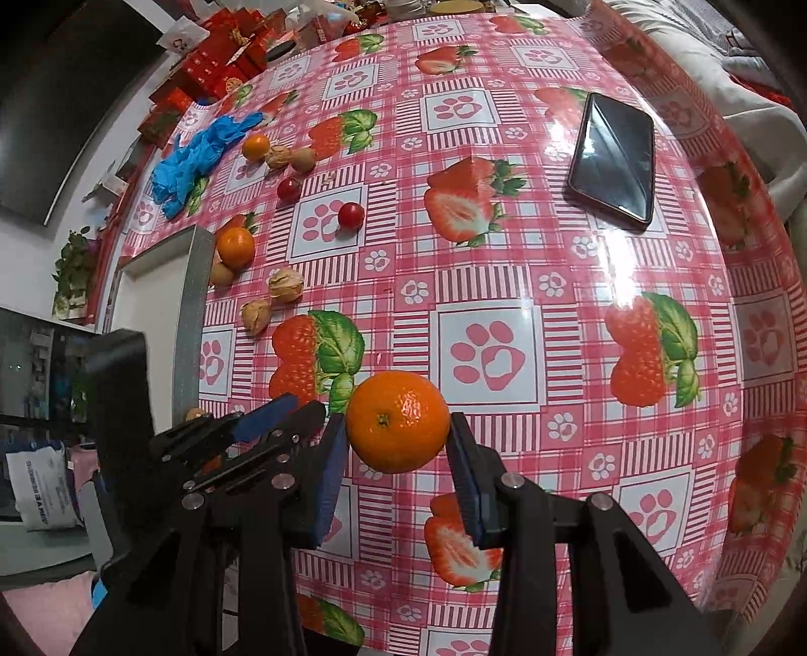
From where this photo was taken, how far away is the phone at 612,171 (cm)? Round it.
18 cm
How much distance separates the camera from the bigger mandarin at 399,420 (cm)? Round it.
10 cm
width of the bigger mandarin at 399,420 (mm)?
37 mm
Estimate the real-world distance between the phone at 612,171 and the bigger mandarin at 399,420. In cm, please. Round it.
25 cm
